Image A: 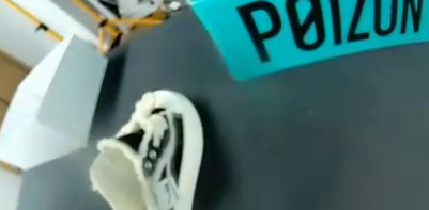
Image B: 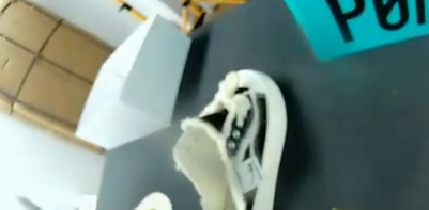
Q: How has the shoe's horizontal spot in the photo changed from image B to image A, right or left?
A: left
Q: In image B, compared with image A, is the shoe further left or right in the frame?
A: right
